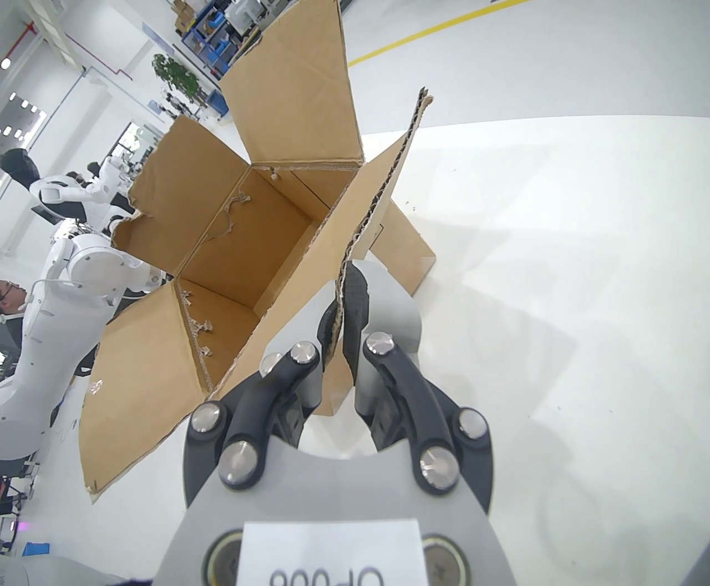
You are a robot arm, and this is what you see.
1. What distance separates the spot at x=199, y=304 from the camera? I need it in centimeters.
39.1 cm from the camera.
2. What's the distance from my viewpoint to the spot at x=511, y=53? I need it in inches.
Approximately 48.8 in.
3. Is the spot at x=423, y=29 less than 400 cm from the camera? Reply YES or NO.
YES
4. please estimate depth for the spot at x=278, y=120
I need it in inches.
10.9 in, roughly.
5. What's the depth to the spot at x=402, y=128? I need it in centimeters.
The depth is 156.2 cm.
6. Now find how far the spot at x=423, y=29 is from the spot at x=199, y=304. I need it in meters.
Around 2.644 m, point to point.
